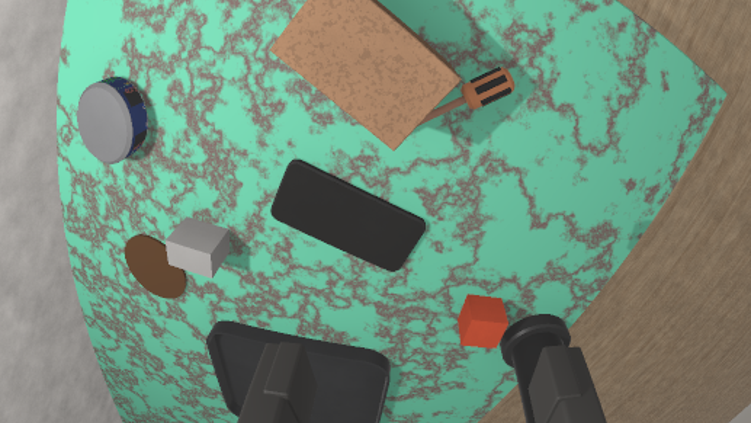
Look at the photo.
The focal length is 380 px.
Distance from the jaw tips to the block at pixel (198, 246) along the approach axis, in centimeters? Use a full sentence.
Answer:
The remaining forward travel before the fingers are even with the block at pixel (198, 246) is 19.4 centimeters.
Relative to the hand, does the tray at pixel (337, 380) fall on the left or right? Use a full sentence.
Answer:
The side of the gripper that the tray at pixel (337, 380) is on is the left.
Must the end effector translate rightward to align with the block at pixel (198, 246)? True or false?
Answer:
False.
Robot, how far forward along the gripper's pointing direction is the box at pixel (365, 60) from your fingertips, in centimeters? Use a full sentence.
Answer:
The box at pixel (365, 60) lies ahead of the gripper tips, along the gripper axis, by 16.0 centimeters.
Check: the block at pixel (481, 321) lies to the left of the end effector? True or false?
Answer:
False.
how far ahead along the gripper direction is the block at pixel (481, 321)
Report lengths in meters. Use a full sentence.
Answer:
The block at pixel (481, 321) lies ahead of the gripper tips, along the gripper axis, by 0.200 meters.
